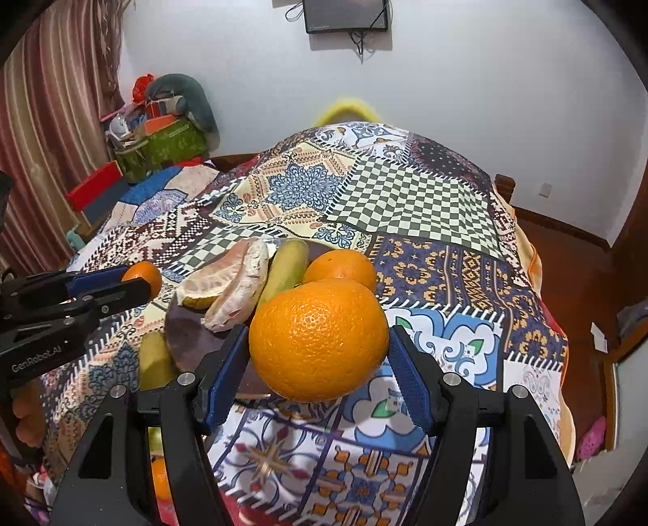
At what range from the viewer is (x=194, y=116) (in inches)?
48.59

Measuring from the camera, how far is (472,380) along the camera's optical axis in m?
0.16

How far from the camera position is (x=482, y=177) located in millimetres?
442

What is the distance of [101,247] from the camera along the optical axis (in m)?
0.33

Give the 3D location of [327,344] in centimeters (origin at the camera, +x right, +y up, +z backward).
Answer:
(0.4, -2.7, -8.8)

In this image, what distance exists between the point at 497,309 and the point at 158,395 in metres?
0.26

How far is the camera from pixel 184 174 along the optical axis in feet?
2.83

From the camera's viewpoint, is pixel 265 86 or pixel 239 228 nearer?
pixel 239 228

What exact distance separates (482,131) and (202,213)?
1358mm

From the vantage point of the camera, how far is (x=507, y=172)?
3.413ft

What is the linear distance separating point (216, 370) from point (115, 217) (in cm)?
103.2

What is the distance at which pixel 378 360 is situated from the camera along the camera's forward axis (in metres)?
0.10

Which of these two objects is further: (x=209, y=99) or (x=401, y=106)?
(x=209, y=99)

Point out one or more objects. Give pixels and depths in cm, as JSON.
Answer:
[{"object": "patchwork cloth", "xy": [409, 202], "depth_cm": 37.1}, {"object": "plate", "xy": [186, 336], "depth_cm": 20.0}]

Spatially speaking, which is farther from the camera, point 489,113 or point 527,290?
point 489,113

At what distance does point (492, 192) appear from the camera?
0.41 meters

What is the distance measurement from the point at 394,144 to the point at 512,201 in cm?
126.3

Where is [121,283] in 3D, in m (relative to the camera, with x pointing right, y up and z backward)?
(-0.120, -0.009, -0.120)
